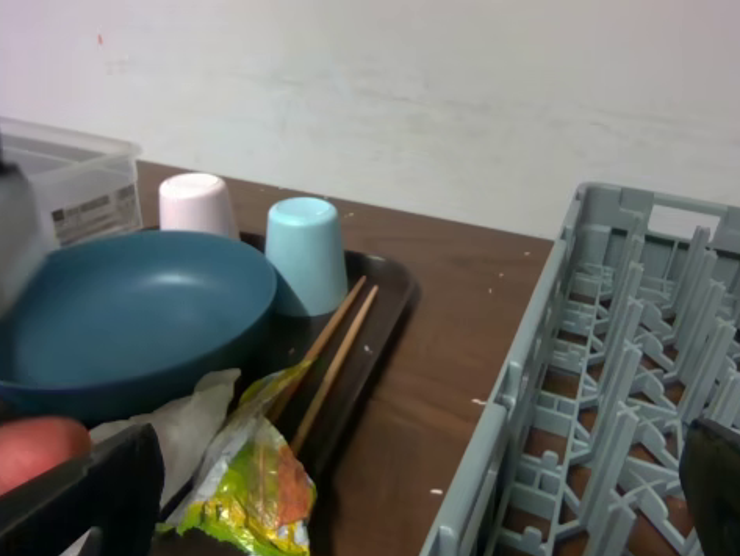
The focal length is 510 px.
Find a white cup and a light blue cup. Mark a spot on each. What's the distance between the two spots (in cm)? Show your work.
White cup: at (194, 196), depth ≈ 43.9 cm
Light blue cup: at (305, 252), depth ≈ 40.7 cm
Gap in the image plane ≈ 11.6 cm
Depth gap = 43.9 - 40.7 = 3.2 cm
Straight-line distance = sqrt(gap in the image plane^2 + depth gap^2) = sqrt(11.6^2 + 3.2^2) = 12.0 cm
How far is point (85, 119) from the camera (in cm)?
77.6
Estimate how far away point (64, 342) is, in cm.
37.2
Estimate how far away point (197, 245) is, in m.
0.438
